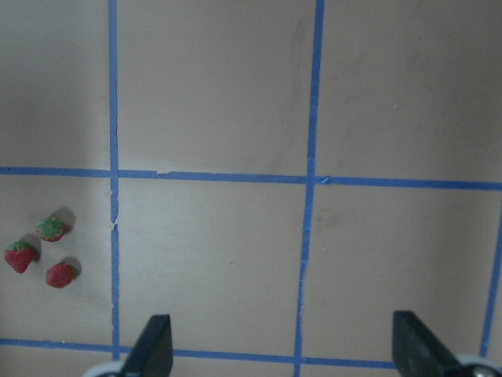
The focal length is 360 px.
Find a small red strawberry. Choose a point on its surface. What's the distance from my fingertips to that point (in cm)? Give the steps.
Where the fingertips would meet: pixel (279, 321), depth: about 16.0 cm
Small red strawberry: pixel (20, 254), depth: about 45.3 cm
Forward = object depth - fingertip depth = 45.3 - 16.0 = 29.3 cm
Right of the fingertips: about -30.2 cm
Down from the fingertips: about 2.3 cm
Straight-line distance = sqrt(forward^2 + right^2 + down^2) = sqrt(29.3^2 + (-30.2)^2 + 2.3^2) = 42.1 cm
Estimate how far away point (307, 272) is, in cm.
46.3
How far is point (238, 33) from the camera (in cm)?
42.8
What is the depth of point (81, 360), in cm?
49.5
